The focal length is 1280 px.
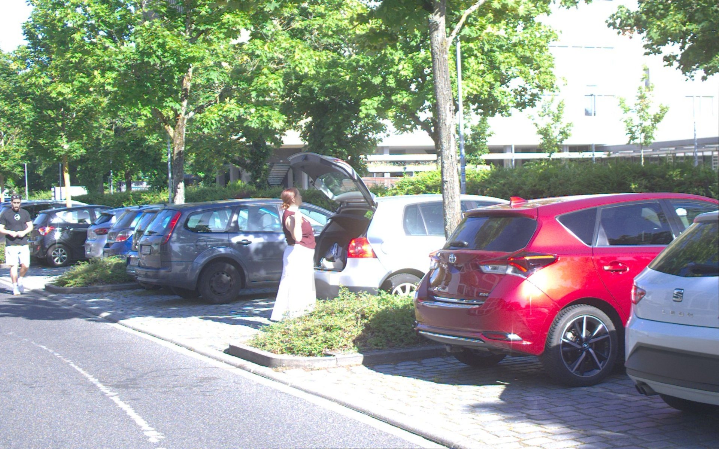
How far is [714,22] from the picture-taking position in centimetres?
1898

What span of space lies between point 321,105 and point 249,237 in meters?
22.9

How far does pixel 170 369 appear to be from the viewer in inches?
491

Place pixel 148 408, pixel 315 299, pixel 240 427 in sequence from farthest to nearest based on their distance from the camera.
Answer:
pixel 315 299 > pixel 148 408 > pixel 240 427

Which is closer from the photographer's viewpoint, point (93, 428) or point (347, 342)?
point (93, 428)

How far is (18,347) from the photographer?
569 inches

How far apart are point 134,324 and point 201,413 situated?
296 inches

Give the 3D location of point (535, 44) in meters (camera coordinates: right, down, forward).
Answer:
(4.76, -4.64, 34.20)

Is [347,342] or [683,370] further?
[347,342]

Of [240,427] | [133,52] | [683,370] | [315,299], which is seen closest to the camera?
[683,370]

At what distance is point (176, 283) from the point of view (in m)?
18.5

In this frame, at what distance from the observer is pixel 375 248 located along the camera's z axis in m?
14.4

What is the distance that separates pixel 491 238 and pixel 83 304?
11639 millimetres

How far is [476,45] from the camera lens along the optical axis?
13.6 metres

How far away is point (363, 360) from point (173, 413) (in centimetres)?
247

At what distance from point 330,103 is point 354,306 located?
28343 mm

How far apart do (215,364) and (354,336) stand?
1.60m

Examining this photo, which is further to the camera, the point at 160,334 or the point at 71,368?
the point at 160,334

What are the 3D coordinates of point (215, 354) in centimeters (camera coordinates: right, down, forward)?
(-149, 141, 1347)

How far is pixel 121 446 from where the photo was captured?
27.2 feet

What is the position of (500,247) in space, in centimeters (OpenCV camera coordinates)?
(114, 22, 1024)

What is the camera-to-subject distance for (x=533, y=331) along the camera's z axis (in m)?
9.62

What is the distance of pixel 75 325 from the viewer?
682 inches
